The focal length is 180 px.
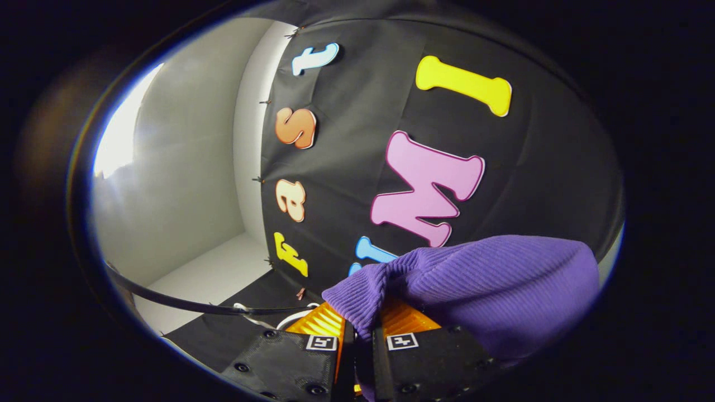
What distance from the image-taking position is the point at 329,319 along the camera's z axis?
0.082 m

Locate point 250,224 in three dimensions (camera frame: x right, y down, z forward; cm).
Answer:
(-144.6, 29.9, 208.2)

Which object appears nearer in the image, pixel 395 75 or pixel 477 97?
pixel 477 97

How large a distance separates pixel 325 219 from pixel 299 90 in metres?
0.663

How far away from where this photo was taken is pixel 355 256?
2.304 ft

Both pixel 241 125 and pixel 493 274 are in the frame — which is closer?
pixel 493 274

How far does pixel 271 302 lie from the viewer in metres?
1.026

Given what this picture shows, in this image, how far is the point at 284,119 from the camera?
27.51 inches

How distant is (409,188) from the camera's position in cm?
49.0

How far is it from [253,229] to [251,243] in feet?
0.791

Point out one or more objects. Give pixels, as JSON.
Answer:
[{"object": "purple knit", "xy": [491, 285]}]

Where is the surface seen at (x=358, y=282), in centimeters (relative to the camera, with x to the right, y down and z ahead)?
(0.0, 5.7, 10.7)

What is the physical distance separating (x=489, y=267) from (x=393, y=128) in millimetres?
478

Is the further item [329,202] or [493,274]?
[329,202]

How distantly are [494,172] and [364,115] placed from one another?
1.368 ft

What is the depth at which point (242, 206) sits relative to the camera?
6.759ft

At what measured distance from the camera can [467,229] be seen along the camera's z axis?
424 millimetres

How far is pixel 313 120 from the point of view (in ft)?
2.004
